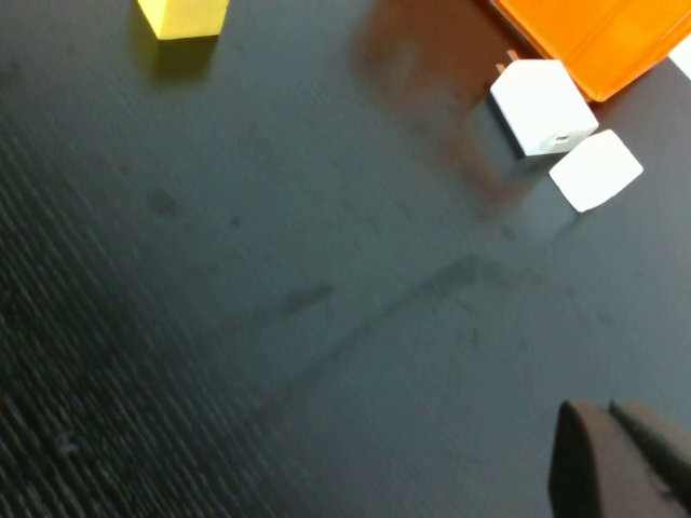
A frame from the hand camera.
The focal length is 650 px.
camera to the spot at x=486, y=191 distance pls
Around 385 millimeters
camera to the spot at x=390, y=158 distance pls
Around 367 millimeters
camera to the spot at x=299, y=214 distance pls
Around 323 millimeters
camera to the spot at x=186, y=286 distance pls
Around 281 millimeters
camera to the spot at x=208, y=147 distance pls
Around 320 millimeters
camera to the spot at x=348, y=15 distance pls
Around 411 millimeters
